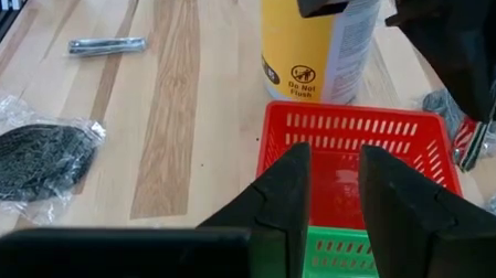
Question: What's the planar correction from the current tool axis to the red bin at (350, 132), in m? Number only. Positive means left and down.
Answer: [-0.035, 0.092]

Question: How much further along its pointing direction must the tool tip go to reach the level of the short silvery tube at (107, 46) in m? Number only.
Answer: 0.309

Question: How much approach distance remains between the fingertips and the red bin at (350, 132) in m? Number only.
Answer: 0.199

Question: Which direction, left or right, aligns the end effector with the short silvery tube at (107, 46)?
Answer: left

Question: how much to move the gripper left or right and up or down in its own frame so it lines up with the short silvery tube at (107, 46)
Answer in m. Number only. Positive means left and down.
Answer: [0.234, 0.038]

